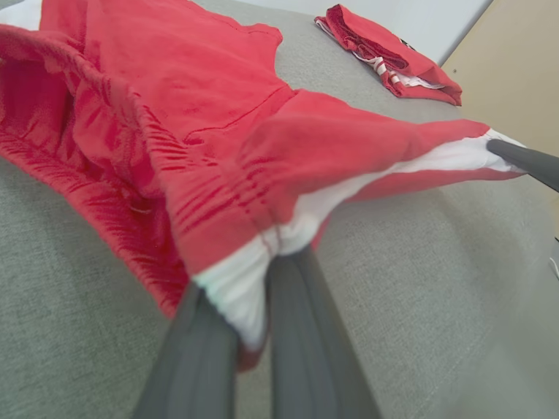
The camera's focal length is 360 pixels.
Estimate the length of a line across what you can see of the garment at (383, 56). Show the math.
Actual span: about 21.8 cm
Opposite edges: (325, 15), (448, 102)
Span in pixels = sqrt((448 - 325)^2 + (102 - 15)^2) = 151 px
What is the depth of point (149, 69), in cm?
24.7
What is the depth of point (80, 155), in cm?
17.1
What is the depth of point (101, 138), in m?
0.169
